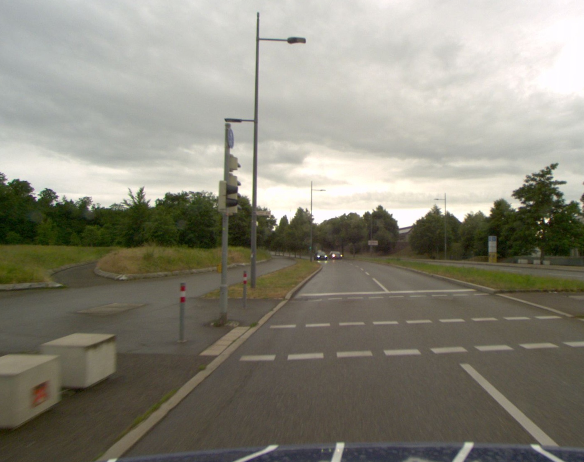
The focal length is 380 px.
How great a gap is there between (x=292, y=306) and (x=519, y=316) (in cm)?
621

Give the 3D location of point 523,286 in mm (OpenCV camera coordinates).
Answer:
(9486, 2260, 14281)

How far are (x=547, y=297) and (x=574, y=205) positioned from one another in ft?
111

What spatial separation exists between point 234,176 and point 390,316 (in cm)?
519

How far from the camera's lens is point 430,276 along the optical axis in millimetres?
21159

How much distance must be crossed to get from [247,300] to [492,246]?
47421 mm

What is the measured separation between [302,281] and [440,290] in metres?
6.48

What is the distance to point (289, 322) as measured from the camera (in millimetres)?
8740

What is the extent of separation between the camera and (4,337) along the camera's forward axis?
747cm

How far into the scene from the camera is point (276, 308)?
35.6 feet

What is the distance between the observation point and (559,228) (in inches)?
1478

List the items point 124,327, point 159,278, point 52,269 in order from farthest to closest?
1. point 52,269
2. point 159,278
3. point 124,327

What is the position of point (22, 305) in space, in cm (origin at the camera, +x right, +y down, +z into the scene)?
(-707, 203, 1116)

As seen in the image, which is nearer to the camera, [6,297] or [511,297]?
[511,297]

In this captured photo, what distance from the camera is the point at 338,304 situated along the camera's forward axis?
40.2ft

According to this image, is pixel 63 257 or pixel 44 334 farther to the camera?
pixel 63 257

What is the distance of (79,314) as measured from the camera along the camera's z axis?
32.0 feet

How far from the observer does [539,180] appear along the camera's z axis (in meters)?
41.4

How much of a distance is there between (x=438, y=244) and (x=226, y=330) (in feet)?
214

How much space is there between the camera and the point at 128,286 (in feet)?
53.3

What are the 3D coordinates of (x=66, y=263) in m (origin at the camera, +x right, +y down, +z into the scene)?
(-15.61, 2.38, 29.32)

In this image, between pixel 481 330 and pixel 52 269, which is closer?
pixel 481 330

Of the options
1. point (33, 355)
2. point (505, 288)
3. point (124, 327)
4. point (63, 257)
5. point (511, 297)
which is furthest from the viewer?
point (63, 257)
